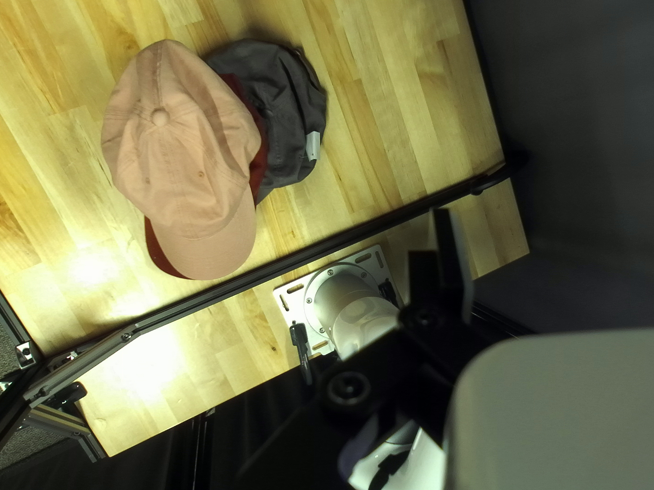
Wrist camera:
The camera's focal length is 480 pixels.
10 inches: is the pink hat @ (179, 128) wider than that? no
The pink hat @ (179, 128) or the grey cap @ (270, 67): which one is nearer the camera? pink hat
